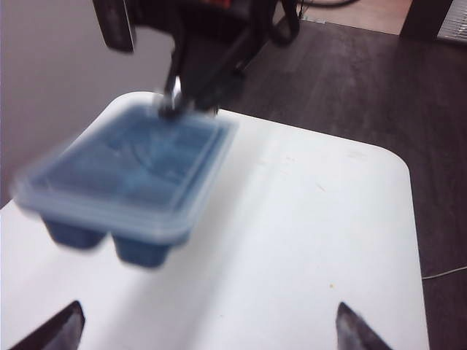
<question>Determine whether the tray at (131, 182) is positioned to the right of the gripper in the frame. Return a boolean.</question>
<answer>false</answer>
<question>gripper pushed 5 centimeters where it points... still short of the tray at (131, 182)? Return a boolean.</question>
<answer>true</answer>
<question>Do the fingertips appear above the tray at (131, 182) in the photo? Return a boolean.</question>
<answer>false</answer>
